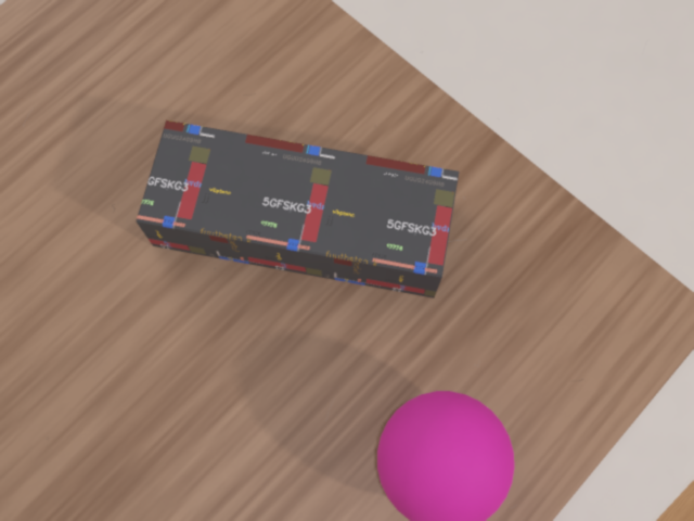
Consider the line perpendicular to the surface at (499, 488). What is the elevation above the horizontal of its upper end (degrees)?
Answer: 35 deg
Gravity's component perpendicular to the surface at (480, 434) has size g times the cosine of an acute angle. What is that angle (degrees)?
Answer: 30 deg
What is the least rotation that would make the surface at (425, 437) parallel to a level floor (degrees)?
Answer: 24 deg
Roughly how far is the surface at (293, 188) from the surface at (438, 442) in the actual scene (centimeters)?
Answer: 13 cm
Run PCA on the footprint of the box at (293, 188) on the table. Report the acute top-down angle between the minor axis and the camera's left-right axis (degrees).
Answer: 79 deg
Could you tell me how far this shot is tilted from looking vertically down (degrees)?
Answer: 19 deg
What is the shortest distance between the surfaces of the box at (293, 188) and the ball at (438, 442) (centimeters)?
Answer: 5 cm
